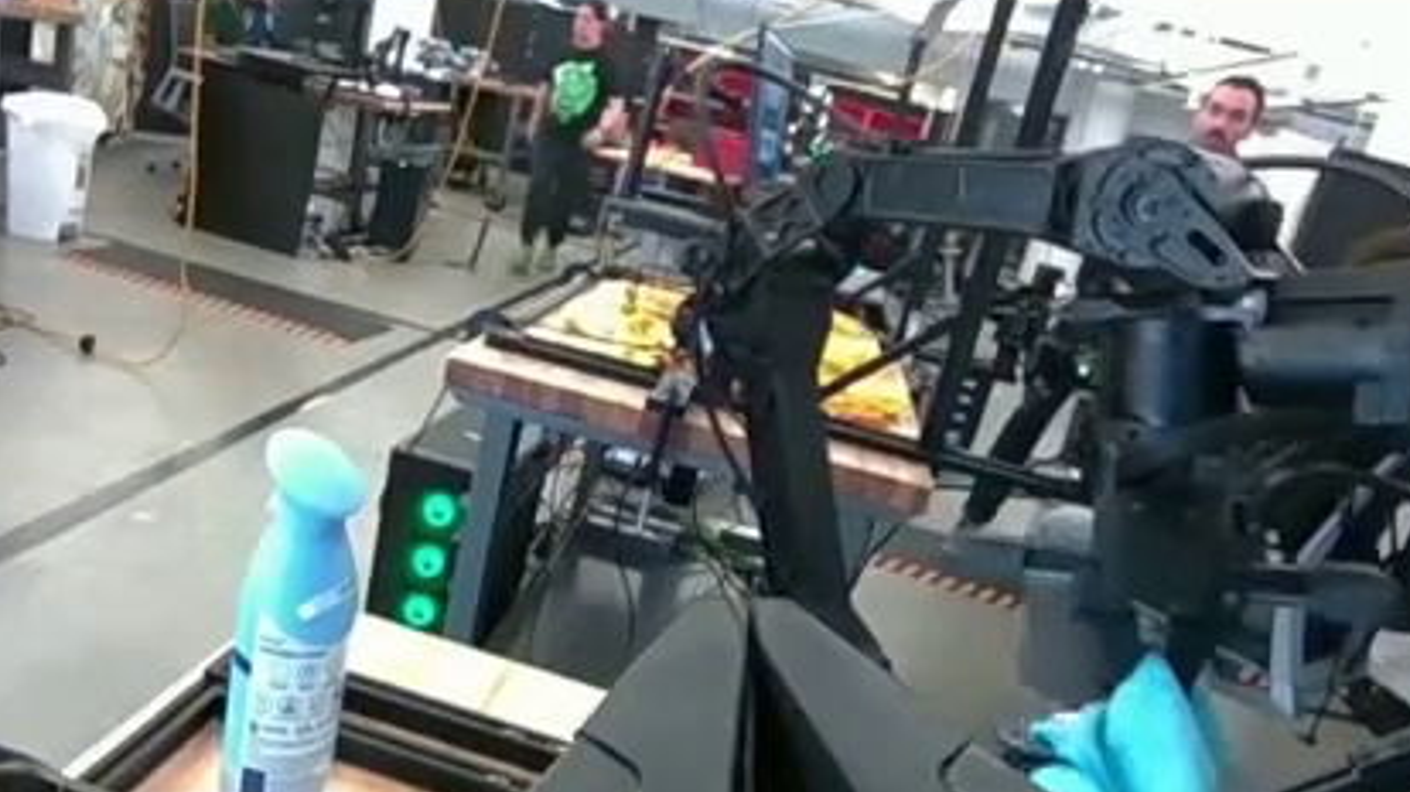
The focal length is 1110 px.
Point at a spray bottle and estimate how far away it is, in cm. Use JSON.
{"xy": [288, 629], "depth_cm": 56.5}
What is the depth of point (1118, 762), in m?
0.473
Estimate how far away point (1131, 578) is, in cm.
49.0
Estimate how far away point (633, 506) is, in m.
2.861
